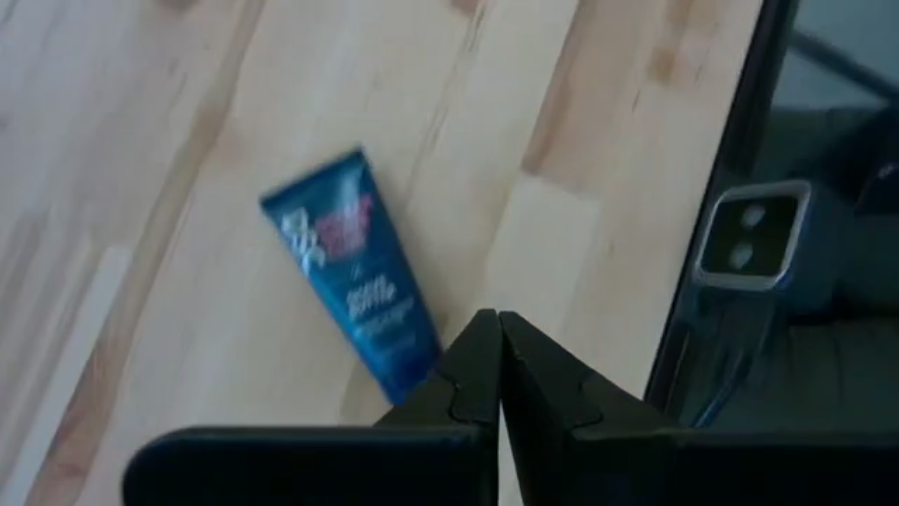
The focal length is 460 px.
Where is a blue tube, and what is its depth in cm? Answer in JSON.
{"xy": [356, 274], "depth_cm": 16.7}
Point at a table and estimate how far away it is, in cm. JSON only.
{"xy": [170, 167], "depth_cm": 17.0}
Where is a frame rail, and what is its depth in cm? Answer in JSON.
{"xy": [731, 130], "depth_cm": 22.8}
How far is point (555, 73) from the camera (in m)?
0.21
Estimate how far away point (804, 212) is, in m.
0.17
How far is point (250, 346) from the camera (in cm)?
17.5
